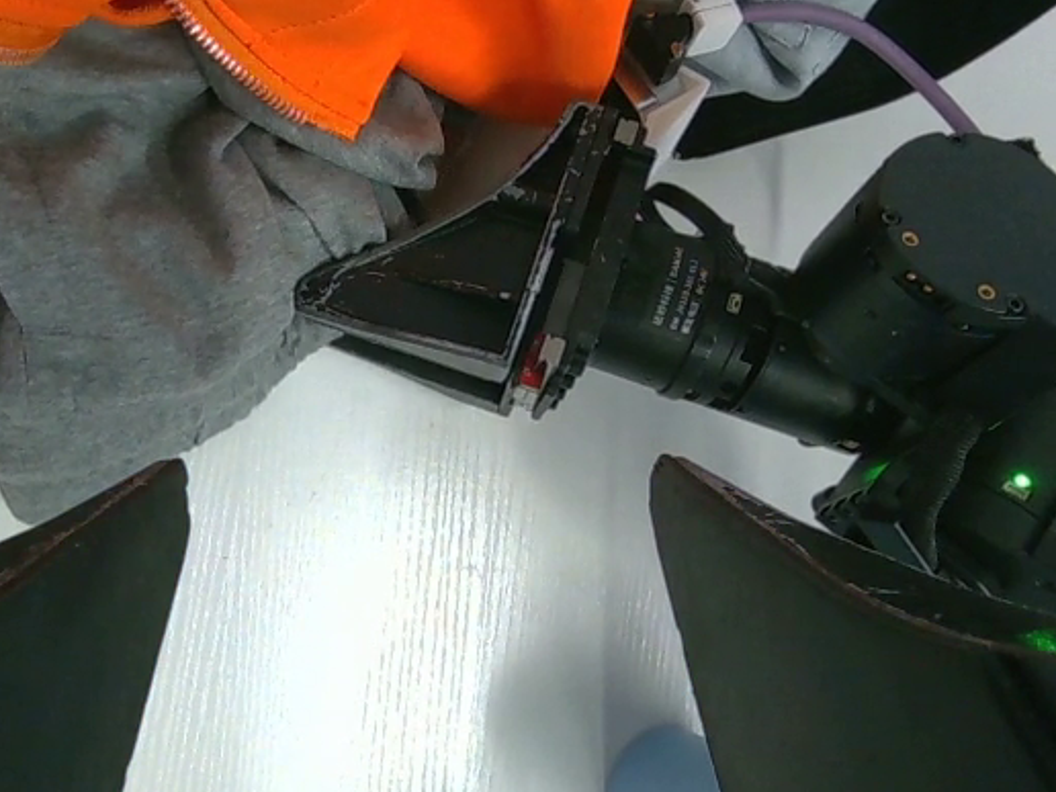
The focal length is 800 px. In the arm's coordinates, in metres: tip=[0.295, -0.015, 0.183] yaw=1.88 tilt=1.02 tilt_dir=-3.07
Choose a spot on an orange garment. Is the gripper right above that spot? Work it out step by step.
Orange garment: at (504, 15)
Where the gripper would land: (263, 467)
Error right in the picture ≈ 0.060 m
Error up in the picture ≈ 0.147 m
Picture right, in the arm's axes = (cos(yaw), sin(yaw)) = (cos(1.88), sin(1.88)) = (-0.304, 0.953)
Picture up, in the arm's axes = (-sin(yaw), cos(yaw)) = (-0.953, -0.304)
Move = error right · picture right + error up · picture up = 0.060 · (-0.304, 0.953) + 0.147 · (-0.953, -0.304) = (-0.158, 0.012) m
Goal = tip + move = (0.295, -0.015) + (-0.158, 0.012) = (0.137, -0.003) m
Distance to move = √((-0.158)² + 0.012²) = 0.158 m
Lined up (within 0.02 m)? 0.158 ≥ 0.02, so no
